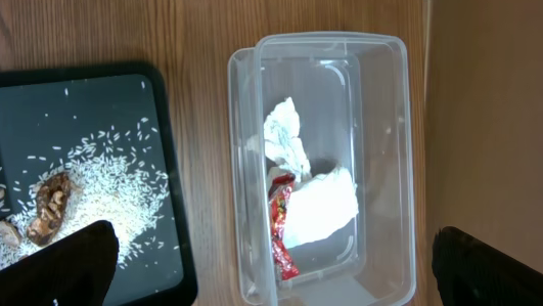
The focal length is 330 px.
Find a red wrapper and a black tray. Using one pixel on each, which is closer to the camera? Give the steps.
Red wrapper: at (283, 182), depth: about 37.9 cm
Black tray: at (2, 117), depth: about 31.5 cm
Depths: 31.5 < 37.9
Answer: black tray
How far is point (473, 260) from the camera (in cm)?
7.7
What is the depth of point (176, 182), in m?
0.384
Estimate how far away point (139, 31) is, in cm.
36.4
